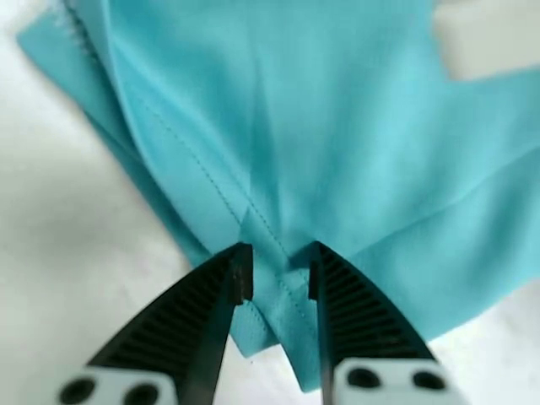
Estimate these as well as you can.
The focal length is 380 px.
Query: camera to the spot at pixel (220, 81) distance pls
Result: 12.3 centimetres
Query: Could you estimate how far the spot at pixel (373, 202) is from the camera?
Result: 13.7 centimetres
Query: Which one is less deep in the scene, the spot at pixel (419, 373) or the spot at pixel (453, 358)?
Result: the spot at pixel (419, 373)
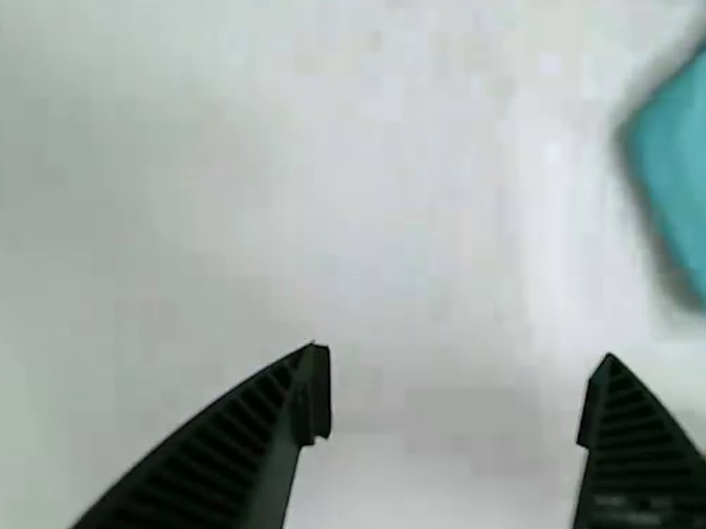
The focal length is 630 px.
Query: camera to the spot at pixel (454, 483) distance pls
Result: 26.4 centimetres
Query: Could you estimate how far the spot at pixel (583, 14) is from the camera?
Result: 20.0 centimetres
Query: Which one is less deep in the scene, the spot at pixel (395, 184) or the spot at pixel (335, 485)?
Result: the spot at pixel (395, 184)
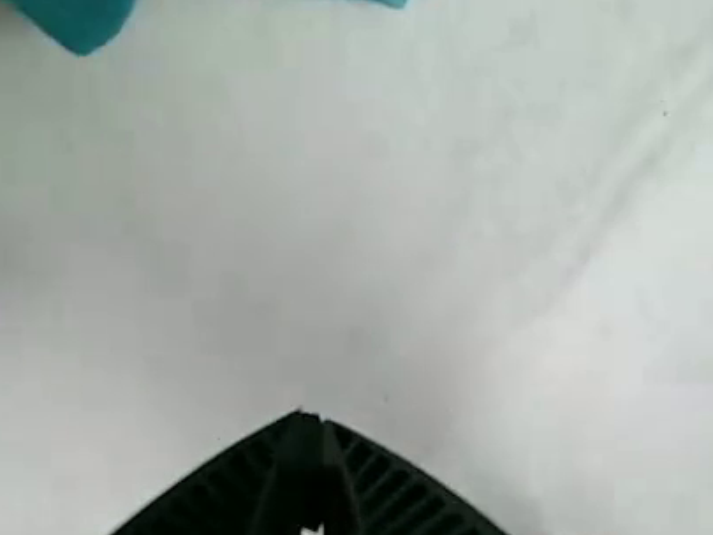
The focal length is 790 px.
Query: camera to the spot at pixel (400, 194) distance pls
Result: 16.9 centimetres
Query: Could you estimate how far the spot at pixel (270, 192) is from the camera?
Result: 16.6 centimetres
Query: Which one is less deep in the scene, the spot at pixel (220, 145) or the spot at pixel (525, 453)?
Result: the spot at pixel (220, 145)
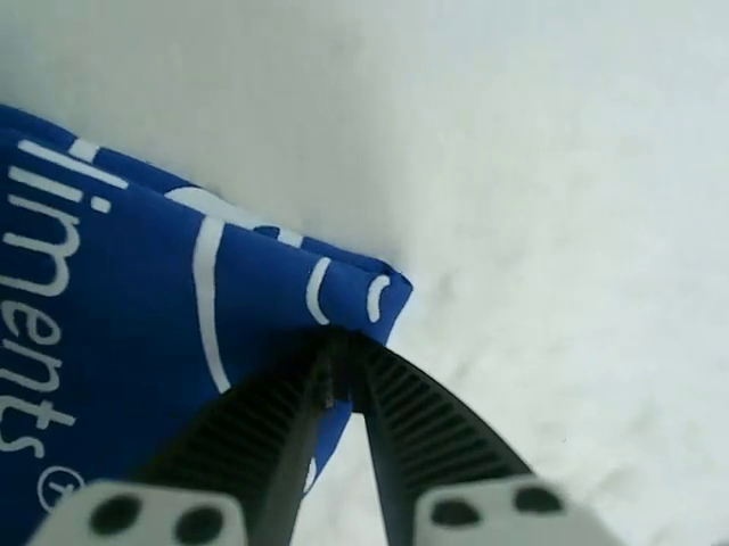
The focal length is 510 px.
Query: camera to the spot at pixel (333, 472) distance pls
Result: 14.8 centimetres
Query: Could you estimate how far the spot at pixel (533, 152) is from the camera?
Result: 12.3 centimetres
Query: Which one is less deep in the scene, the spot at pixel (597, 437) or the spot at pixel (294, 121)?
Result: the spot at pixel (294, 121)
